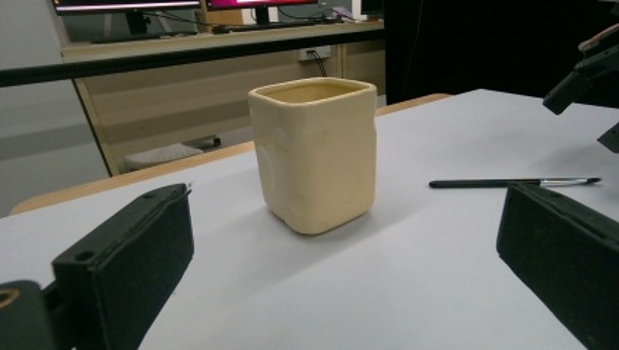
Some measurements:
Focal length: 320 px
the cup major axis length: 14 centimetres
width of the cup: 10 centimetres
